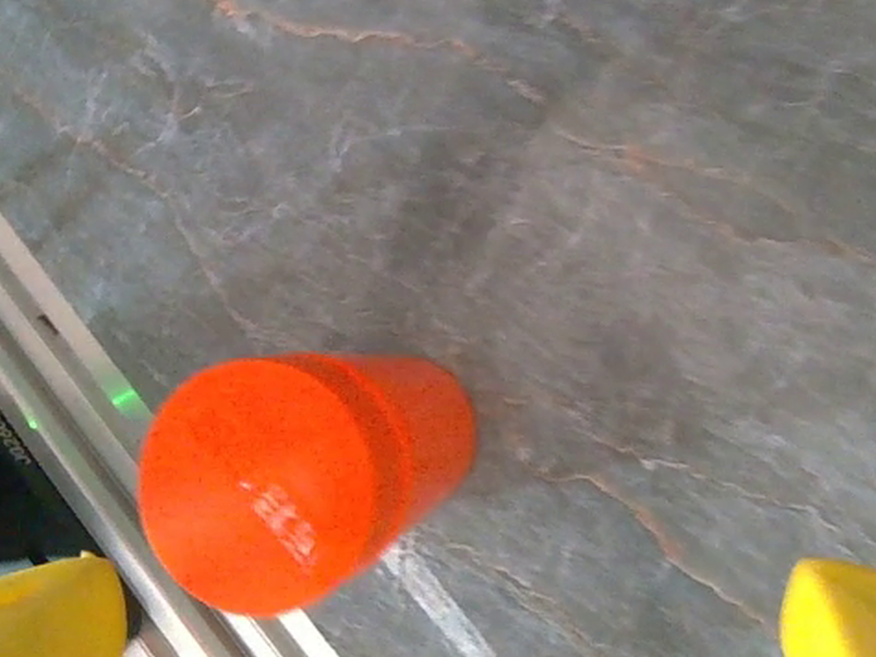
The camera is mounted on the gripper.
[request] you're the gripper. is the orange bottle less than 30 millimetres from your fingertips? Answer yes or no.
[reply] No.
